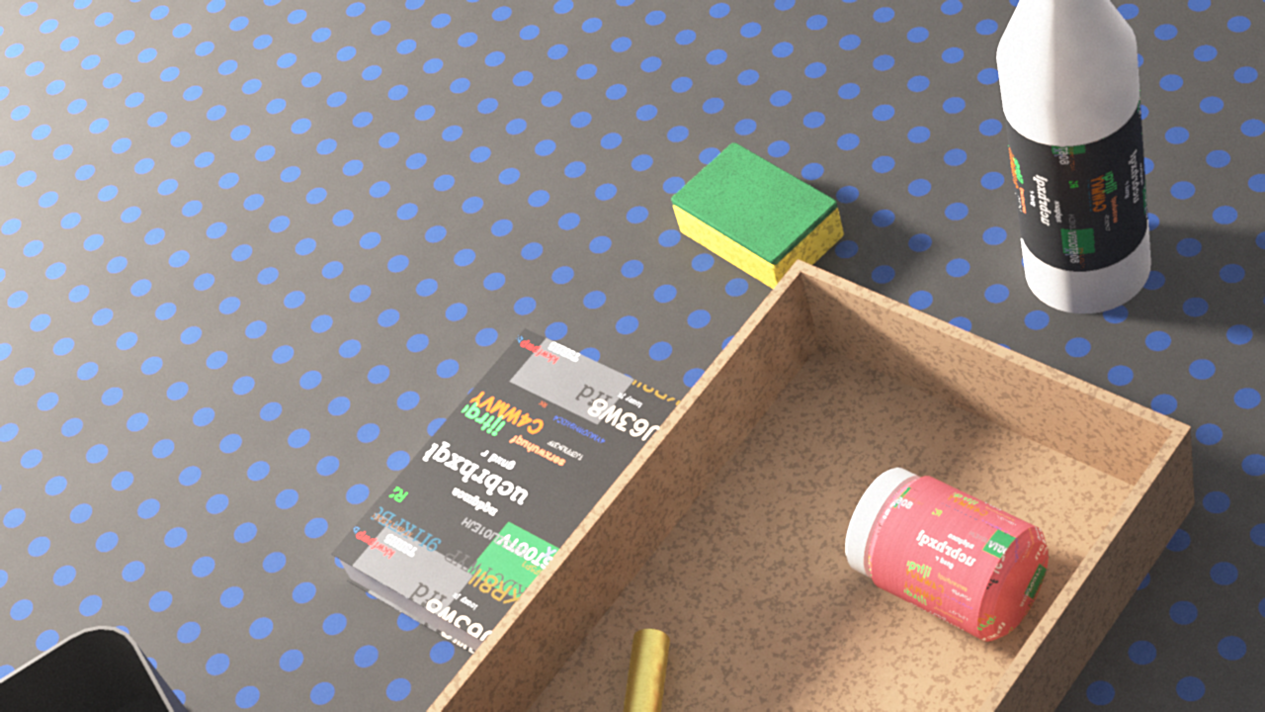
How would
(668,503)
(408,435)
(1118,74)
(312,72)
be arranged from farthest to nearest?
(312,72) > (408,435) > (668,503) > (1118,74)

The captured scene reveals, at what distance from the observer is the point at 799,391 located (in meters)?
1.36

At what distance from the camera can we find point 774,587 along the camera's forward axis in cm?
127.5

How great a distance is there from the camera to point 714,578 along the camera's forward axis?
128.8 cm

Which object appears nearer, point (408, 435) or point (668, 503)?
point (668, 503)

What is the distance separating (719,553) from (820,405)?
0.12m

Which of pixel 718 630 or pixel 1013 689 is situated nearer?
pixel 1013 689

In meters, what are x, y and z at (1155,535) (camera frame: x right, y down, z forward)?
(0.287, 0.098, 1.216)

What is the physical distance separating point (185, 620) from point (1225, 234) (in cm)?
68.0

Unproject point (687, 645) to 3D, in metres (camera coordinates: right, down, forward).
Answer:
(0.031, 0.165, 1.264)

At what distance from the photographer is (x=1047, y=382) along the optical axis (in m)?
1.24

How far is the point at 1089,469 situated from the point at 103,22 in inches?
34.62

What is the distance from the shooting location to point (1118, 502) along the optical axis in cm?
125.9

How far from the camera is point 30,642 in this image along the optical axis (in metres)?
1.38

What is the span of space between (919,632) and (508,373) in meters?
0.31

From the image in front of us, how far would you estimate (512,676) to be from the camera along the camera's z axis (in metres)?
1.23

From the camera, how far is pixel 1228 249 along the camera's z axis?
135.5 centimetres
